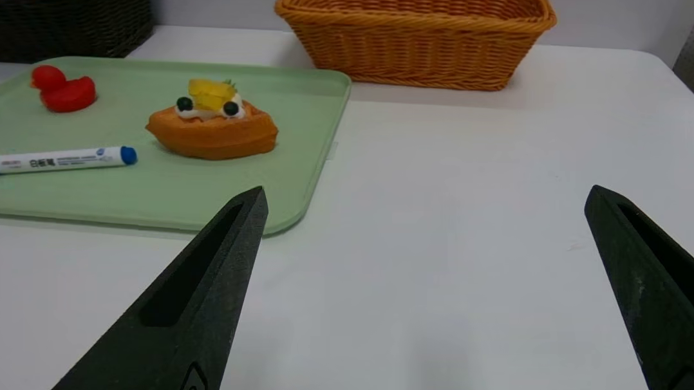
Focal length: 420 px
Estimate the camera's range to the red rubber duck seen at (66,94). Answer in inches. roughly 16.4 in
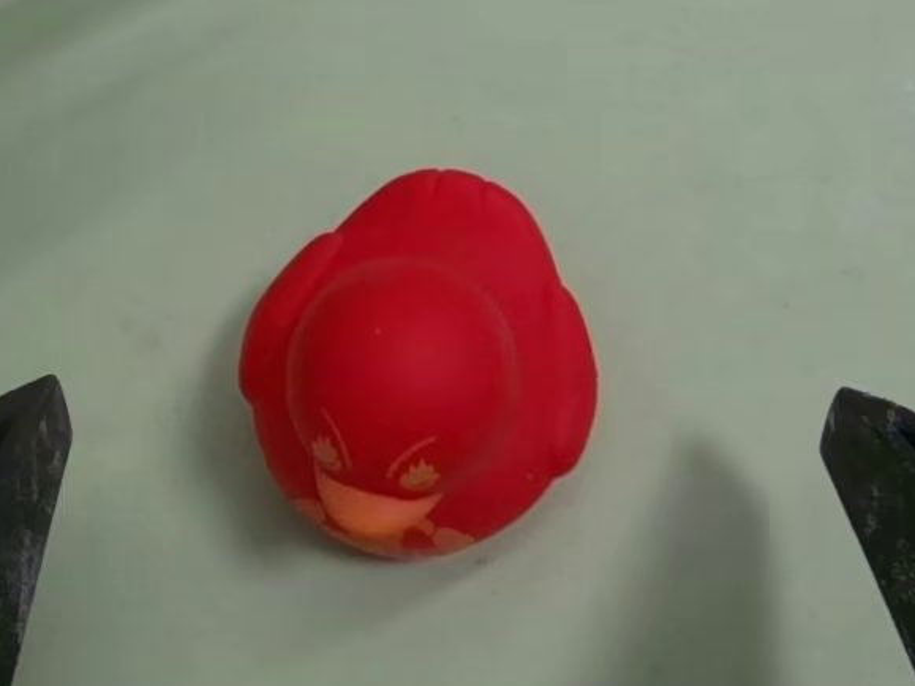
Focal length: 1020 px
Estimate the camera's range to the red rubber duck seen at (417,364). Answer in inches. roughly 4.2 in
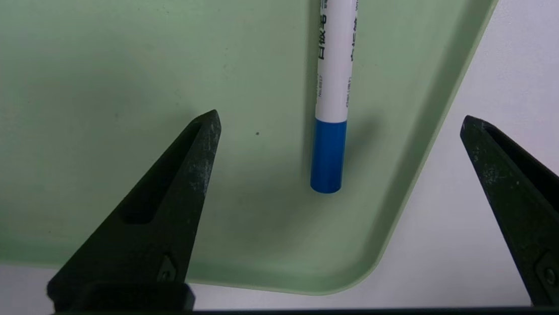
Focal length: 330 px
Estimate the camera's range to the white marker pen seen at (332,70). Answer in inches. roughly 5.6 in
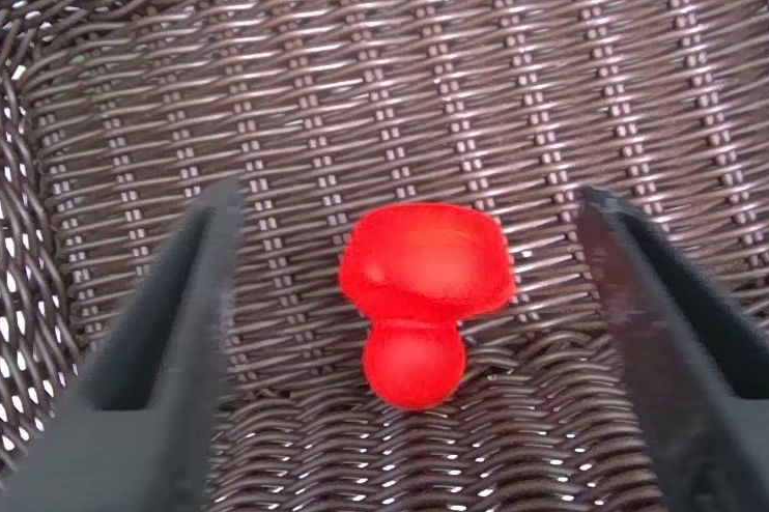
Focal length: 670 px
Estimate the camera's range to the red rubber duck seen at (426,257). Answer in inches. roughly 6.5 in
